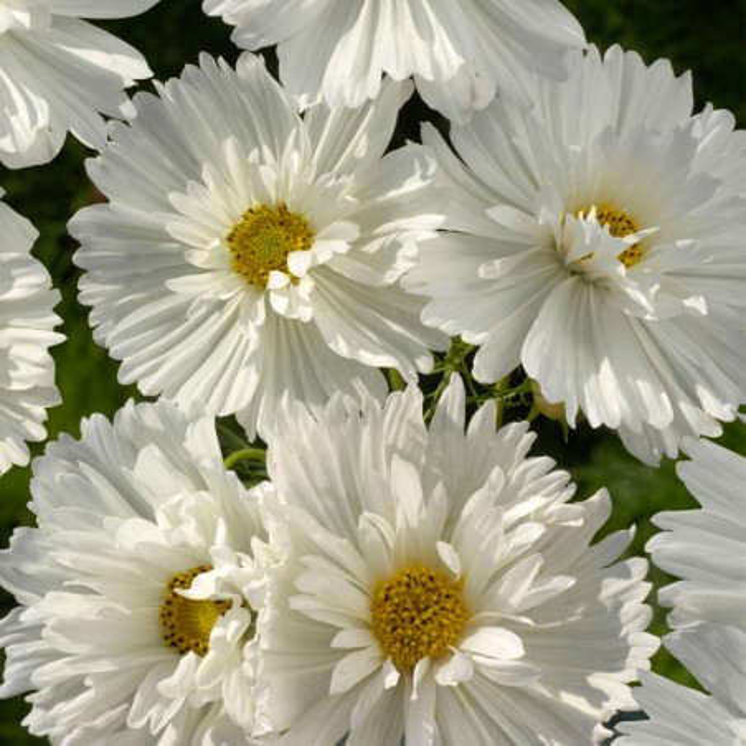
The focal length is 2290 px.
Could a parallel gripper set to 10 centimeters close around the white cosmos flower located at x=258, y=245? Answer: yes
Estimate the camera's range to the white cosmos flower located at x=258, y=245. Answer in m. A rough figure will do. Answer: 0.43
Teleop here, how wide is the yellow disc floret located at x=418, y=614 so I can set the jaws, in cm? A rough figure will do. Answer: 2
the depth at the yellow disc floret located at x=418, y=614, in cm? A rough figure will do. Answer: 41
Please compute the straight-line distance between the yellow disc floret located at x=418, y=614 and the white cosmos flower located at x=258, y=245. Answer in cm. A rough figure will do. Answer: 8
